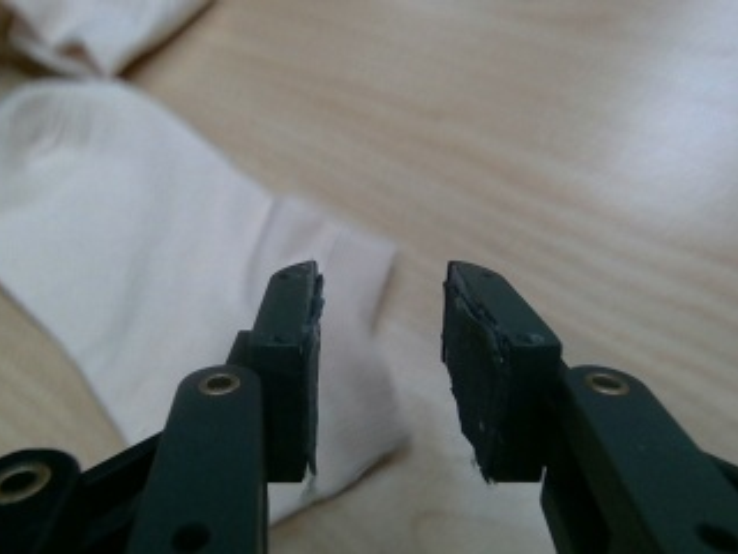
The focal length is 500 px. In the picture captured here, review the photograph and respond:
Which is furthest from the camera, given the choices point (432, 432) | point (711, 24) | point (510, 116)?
point (711, 24)

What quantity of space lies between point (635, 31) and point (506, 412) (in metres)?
0.219

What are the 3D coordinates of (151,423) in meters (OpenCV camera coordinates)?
(-0.059, 0.040, 0.133)

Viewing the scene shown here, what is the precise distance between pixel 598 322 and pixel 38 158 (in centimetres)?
20.8

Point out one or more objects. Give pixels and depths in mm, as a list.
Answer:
- sock (121, 231): 168 mm

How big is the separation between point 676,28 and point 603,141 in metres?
0.085

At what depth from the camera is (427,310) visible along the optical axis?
0.496 ft

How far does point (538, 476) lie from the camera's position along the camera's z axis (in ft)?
0.262

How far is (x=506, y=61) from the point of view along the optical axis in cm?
21.5

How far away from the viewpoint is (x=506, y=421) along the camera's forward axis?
0.076 meters

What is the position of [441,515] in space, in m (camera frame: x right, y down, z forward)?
(0.017, 0.058, 0.122)

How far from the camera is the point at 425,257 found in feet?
0.530

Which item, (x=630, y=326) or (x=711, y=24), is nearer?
(x=630, y=326)

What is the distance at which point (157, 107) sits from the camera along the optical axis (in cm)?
20.2

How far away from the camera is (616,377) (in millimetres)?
73

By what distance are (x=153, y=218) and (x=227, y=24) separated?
0.117 m

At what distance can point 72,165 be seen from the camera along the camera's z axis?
0.607 feet

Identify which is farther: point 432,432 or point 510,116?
point 510,116
